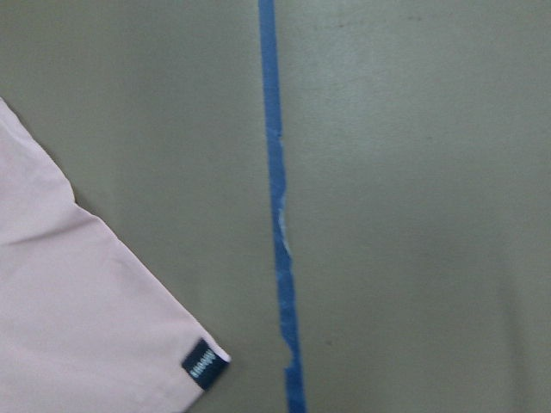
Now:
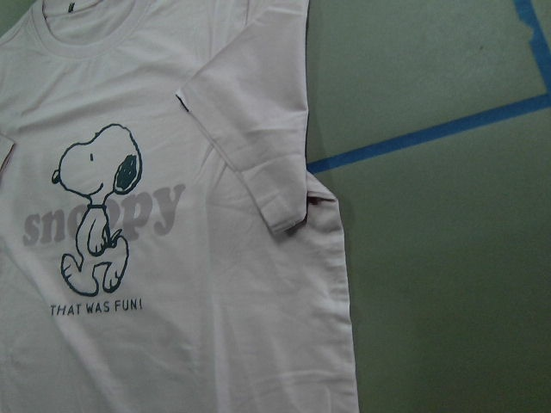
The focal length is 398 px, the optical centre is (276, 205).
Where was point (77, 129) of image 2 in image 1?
out of view
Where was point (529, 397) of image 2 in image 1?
out of view
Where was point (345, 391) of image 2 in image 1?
out of view
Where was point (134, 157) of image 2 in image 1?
out of view
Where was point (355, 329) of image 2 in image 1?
out of view
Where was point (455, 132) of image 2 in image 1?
out of view
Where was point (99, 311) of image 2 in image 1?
out of view
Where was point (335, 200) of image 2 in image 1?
out of view
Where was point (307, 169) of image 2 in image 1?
out of view
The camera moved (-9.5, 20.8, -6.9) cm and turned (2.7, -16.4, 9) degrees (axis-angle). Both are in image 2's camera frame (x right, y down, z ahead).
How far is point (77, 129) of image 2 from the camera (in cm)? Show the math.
Match in image 1: out of view, so can't triangulate
Depth by eye: about 42.8 cm
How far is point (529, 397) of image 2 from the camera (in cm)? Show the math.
Match in image 1: out of view, so can't triangulate
Depth by eye: about 24.2 cm
